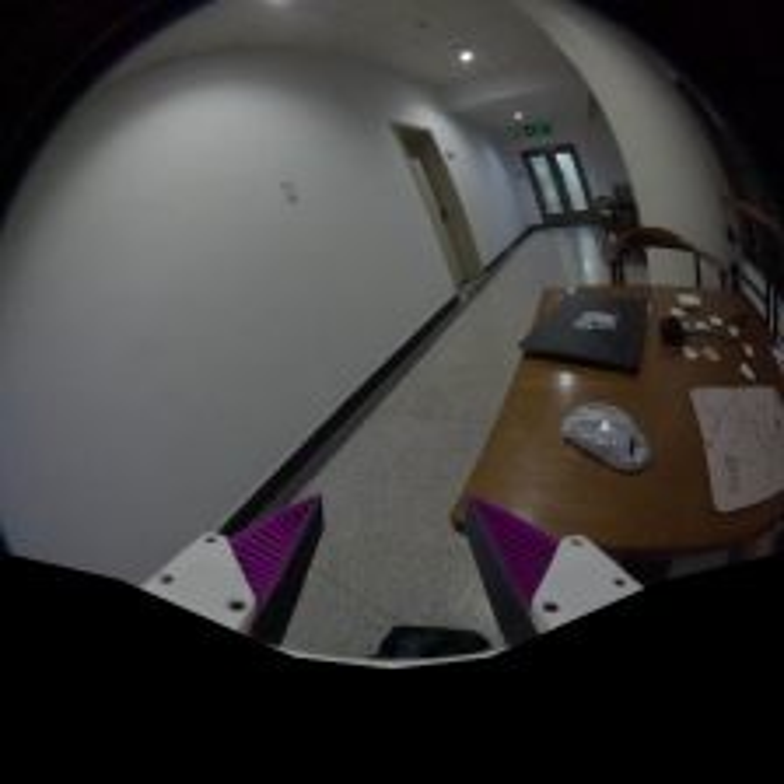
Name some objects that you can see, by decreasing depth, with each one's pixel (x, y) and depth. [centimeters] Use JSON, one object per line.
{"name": "glass double door", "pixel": [558, 176], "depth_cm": 471.9}
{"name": "beige door", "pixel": [435, 211], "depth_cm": 318.1}
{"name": "black laptop", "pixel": [579, 330], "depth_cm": 49.2}
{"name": "white computer mouse", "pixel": [607, 435], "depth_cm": 27.5}
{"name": "small white piece", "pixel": [579, 579], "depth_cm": 6.9}
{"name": "small white piece", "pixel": [204, 579], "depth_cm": 6.7}

